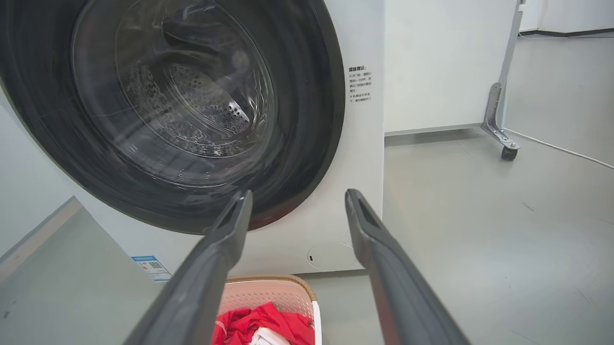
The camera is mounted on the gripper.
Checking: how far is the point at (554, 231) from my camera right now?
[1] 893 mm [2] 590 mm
2
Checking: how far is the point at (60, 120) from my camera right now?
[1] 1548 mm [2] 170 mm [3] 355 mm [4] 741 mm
3
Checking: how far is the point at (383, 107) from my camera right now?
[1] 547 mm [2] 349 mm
2
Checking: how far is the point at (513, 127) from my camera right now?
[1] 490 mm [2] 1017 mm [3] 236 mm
2
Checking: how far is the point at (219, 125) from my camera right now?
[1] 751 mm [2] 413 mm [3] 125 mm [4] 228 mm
2
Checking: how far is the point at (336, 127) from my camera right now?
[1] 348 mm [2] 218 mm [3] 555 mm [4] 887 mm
1
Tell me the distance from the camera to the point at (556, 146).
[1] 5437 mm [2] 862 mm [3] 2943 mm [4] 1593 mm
2
